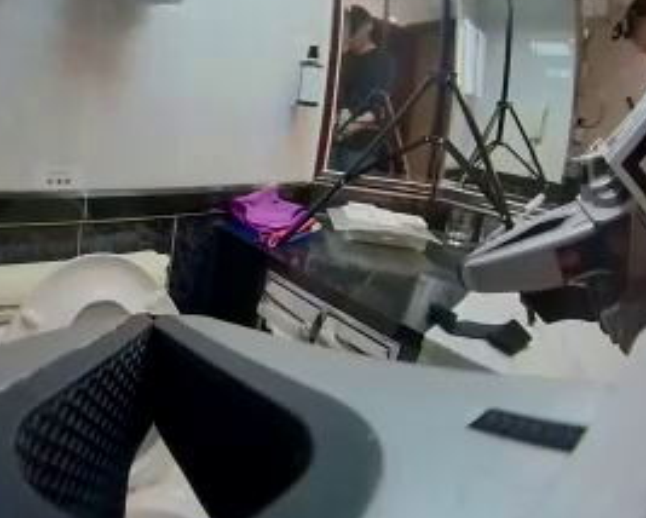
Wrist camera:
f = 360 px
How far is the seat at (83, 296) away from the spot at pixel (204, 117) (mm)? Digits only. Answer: 478
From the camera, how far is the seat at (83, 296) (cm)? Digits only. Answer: 51
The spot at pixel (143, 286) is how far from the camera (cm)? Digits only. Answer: 58
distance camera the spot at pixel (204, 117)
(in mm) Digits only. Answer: 756
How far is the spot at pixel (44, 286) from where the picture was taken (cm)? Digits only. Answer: 45
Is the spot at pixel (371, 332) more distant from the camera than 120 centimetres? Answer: nope
